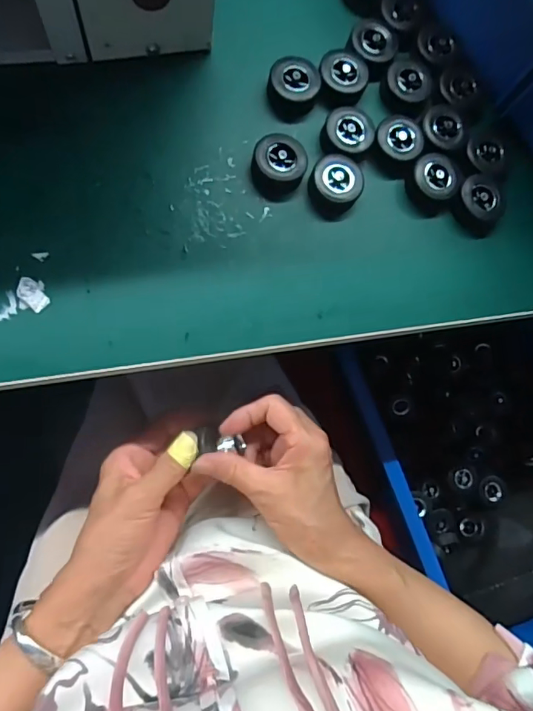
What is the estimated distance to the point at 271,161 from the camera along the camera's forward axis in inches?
13.31

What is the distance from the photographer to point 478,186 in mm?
358

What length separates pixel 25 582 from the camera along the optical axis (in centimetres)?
42.5

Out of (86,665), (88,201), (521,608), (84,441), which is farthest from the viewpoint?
(521,608)

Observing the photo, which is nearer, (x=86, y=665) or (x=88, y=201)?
(x=86, y=665)

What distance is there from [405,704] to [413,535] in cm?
28.7

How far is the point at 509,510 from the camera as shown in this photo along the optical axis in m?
0.579

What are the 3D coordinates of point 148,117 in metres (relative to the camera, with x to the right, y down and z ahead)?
(-0.087, -0.175, 0.357)

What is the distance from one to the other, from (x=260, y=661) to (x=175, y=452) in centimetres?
15.0

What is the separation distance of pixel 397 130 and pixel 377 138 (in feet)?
0.055

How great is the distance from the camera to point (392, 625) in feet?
1.128

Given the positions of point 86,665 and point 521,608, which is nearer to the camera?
point 86,665

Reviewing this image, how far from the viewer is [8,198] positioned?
1.051ft

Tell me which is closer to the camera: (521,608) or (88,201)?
(88,201)

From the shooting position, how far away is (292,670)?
0.251 meters

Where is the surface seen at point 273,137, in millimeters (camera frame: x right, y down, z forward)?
(5, -150, 334)

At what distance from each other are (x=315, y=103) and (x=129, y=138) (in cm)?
14.1

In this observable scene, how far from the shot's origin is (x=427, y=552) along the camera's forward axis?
50.6 centimetres

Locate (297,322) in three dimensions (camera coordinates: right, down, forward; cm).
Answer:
(2.1, -2.3, 33.7)

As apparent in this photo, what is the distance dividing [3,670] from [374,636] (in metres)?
0.233

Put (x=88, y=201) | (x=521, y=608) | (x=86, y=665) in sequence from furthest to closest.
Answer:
(x=521, y=608), (x=88, y=201), (x=86, y=665)

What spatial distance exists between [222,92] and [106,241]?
0.143m

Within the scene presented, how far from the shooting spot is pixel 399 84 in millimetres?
363
